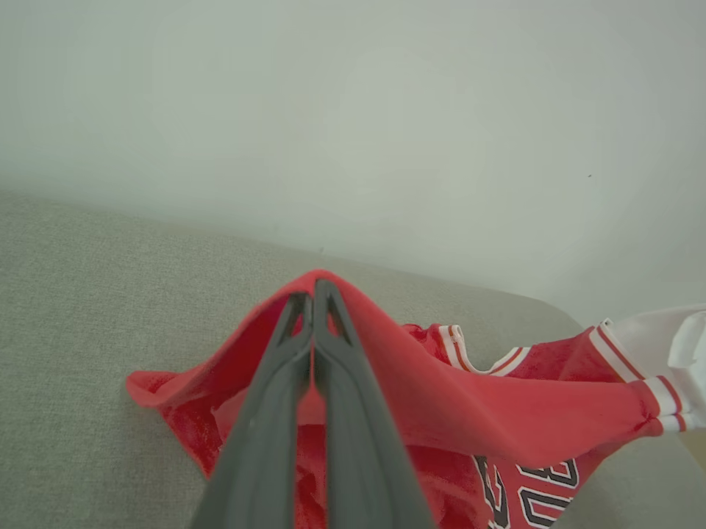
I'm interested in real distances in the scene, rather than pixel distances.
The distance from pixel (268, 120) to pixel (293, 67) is 7.2 cm.
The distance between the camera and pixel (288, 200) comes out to 53.6 cm.
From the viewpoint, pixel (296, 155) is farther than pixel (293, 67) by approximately 7.4 cm.
